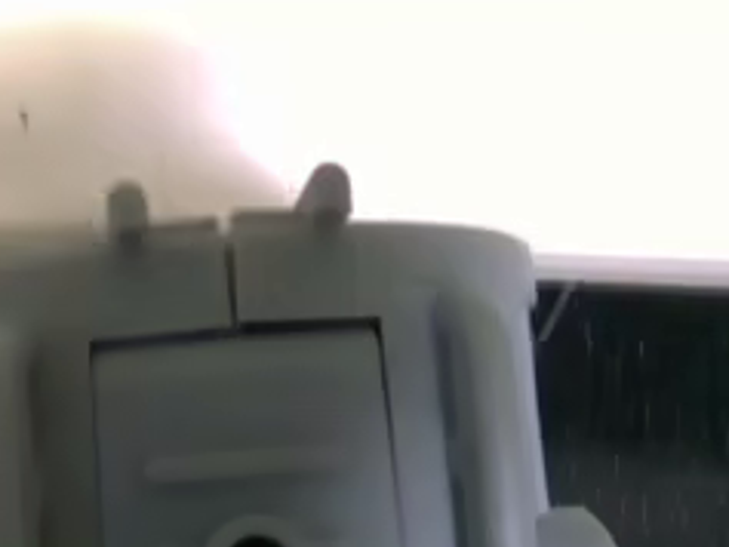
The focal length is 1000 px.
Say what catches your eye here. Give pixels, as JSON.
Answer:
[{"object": "grey blocky toy", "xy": [238, 517]}]

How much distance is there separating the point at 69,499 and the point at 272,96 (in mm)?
93

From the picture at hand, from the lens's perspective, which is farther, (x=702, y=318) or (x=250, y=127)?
(x=702, y=318)

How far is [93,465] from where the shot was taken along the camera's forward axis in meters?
0.067

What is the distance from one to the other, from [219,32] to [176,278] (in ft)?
0.295

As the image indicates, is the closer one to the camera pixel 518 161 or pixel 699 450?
pixel 518 161

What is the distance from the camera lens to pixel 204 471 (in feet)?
0.220

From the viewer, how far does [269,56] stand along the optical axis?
0.151m

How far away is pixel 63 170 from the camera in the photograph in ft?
0.465

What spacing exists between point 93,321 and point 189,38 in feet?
0.299

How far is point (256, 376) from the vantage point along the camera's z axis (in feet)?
0.229

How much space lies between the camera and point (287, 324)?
0.072 meters

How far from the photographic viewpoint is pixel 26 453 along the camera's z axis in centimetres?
6.7

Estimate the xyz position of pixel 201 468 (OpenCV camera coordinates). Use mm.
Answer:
(-11, 13, 67)

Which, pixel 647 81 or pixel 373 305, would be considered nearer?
pixel 373 305

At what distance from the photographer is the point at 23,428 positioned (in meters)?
0.067

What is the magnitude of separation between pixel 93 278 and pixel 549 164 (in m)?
0.091

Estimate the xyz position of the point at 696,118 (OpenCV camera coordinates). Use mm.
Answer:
(46, -22, 153)
